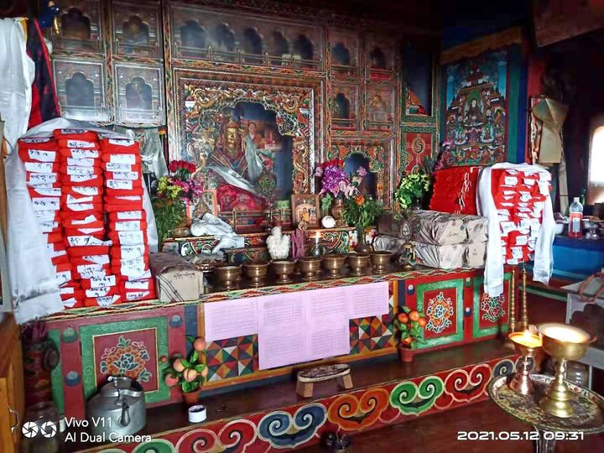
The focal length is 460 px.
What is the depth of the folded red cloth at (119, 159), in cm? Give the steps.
Edges: (102, 158), (140, 159)
Actual size ~ 27.8 cm
Size in pixels = sqrt((140 - 102)**2 + (159 - 158)**2) = 38 px
Depth = focal length * actual size / size in pixels = 460 * 27.8 / 38 = 336.5 cm
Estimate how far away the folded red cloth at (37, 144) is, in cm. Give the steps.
Edges: (17, 143), (56, 144)
Actual size ~ 25.9 cm
Size in pixels = sqrt((56 - 17)**2 + (144 - 143)**2) = 39 px
Depth = focal length * actual size / size in pixels = 460 * 25.9 / 39 = 305.5 cm
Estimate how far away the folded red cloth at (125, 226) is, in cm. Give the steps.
Edges: (108, 227), (146, 225)
Actual size ~ 27.5 cm
Size in pixels = sqrt((146 - 108)**2 + (227 - 225)**2) = 38 px
Depth = focal length * actual size / size in pixels = 460 * 27.5 / 38 = 332.9 cm
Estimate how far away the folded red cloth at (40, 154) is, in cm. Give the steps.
Edges: (19, 155), (56, 155)
Actual size ~ 24.8 cm
Size in pixels = 56 - 19 = 37 px
Depth = focal length * actual size / size in pixels = 460 * 24.8 / 37 = 308.3 cm
